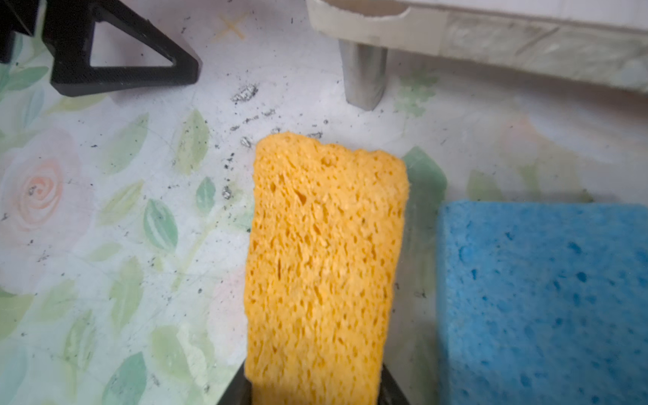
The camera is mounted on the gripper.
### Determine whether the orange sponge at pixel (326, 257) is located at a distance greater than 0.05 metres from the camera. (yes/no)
Yes

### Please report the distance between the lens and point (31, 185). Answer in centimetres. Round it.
About 17 centimetres

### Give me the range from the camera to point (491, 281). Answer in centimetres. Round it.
About 11 centimetres

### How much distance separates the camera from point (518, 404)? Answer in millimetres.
About 92 millimetres

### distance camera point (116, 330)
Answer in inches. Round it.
About 5 inches

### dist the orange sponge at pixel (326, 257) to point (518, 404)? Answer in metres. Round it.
About 0.09 metres

